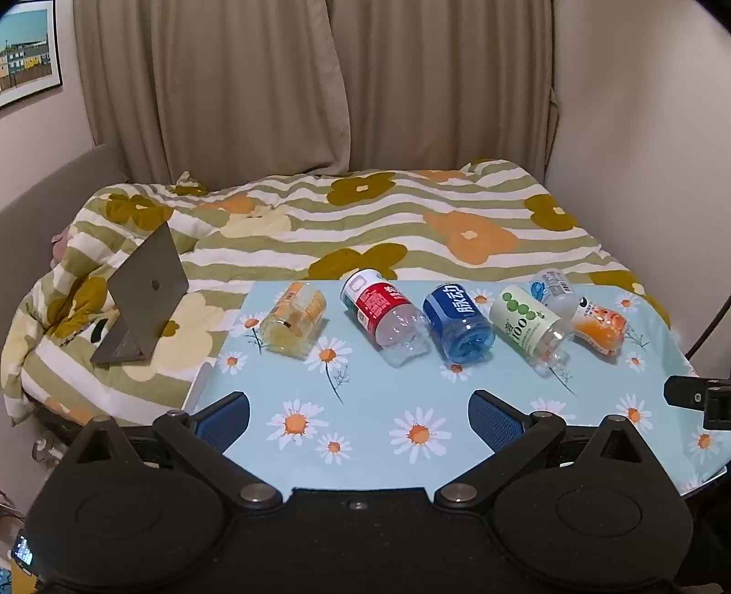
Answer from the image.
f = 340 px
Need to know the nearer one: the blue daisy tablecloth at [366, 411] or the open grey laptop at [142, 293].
blue daisy tablecloth
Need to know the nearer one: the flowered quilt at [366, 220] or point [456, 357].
point [456, 357]
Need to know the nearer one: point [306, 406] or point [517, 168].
point [306, 406]
